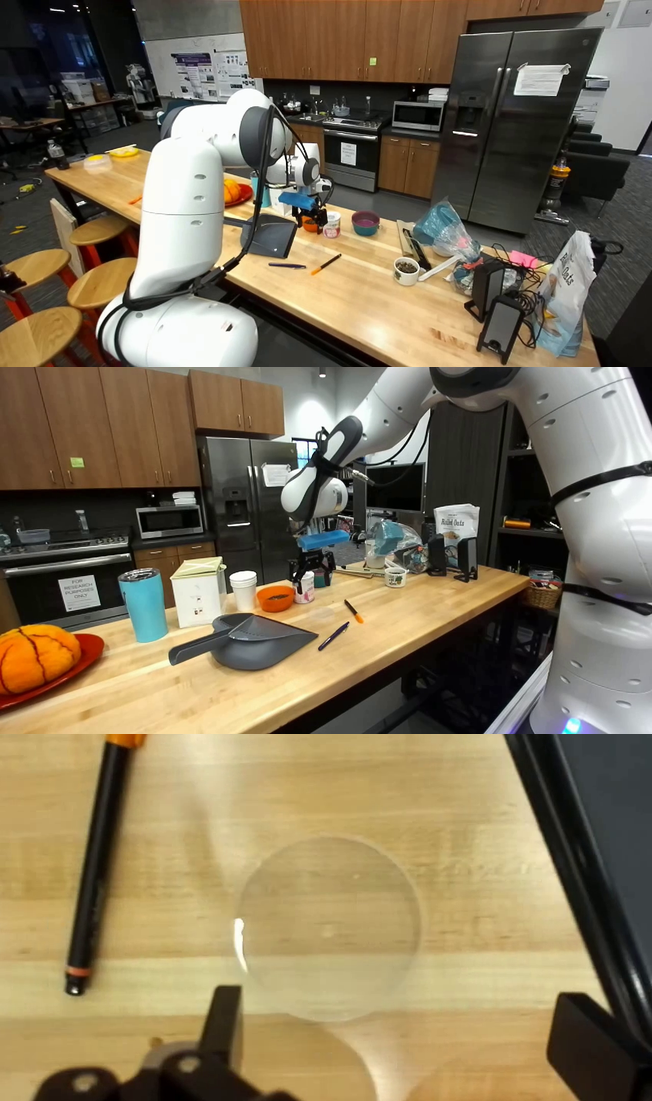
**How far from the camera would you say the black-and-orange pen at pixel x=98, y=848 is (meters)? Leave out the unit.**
0.219

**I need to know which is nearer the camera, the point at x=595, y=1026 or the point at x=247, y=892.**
point at x=595, y=1026

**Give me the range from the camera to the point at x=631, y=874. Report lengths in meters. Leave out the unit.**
0.233

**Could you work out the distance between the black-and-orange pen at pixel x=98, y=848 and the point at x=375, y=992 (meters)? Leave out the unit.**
0.129

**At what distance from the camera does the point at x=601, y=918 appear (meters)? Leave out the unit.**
0.237

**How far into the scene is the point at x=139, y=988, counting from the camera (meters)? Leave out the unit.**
0.242

